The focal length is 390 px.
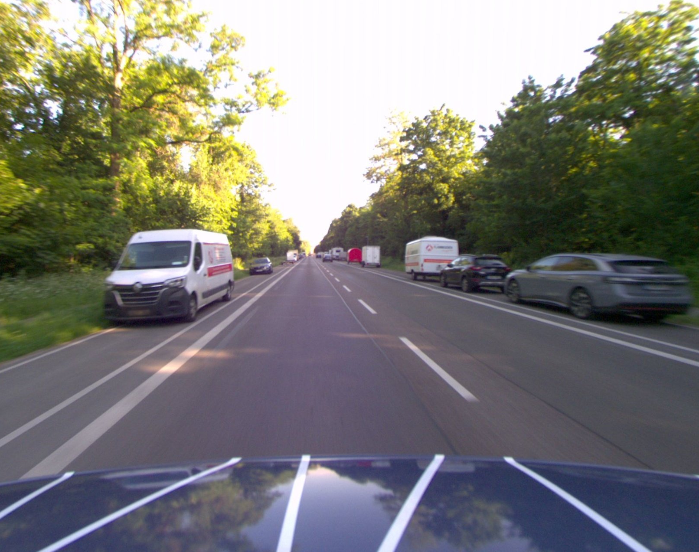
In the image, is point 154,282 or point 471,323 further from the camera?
point 471,323

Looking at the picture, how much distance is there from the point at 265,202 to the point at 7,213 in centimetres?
5582

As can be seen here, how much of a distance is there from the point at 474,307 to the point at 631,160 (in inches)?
445

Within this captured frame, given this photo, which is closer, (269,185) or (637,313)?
(637,313)

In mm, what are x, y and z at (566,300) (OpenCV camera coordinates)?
(5182, 567, 10285)

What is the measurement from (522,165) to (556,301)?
1564cm

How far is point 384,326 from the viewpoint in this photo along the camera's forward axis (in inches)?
355

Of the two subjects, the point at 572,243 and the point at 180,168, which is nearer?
the point at 572,243

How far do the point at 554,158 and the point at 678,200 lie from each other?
6.19 metres

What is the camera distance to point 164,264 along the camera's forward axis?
34.0ft

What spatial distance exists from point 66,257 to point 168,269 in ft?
37.3

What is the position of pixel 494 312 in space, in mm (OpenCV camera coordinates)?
(3825, 976, 11245)

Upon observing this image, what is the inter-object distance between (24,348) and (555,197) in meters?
24.7

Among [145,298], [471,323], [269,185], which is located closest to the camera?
[145,298]

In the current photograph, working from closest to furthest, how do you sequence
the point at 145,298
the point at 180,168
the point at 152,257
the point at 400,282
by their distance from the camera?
the point at 145,298 < the point at 152,257 < the point at 400,282 < the point at 180,168

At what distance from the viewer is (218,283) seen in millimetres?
11968

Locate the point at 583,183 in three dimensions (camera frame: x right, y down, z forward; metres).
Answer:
(13.91, -5.68, 25.39)

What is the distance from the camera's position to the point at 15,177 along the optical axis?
44.6 ft

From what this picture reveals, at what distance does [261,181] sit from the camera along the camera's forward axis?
64383mm

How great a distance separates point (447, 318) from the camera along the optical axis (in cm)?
1014

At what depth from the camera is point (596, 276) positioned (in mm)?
9624

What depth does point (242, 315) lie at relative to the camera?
35.8 feet

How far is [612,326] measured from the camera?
9755mm
